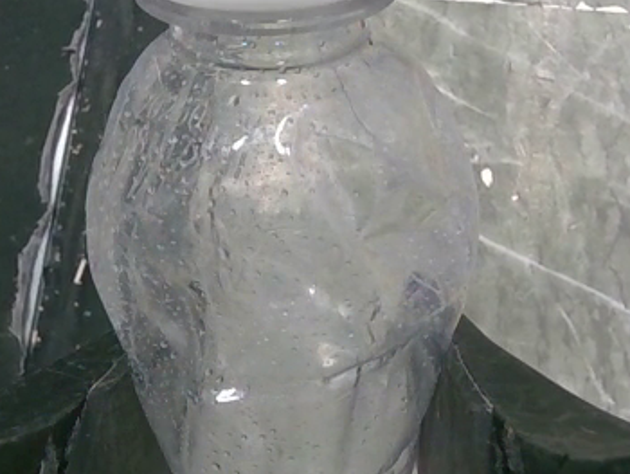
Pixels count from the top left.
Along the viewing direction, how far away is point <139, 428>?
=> 4 in
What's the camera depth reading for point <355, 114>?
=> 3 in
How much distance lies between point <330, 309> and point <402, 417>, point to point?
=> 1 in
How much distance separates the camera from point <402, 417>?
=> 4 in
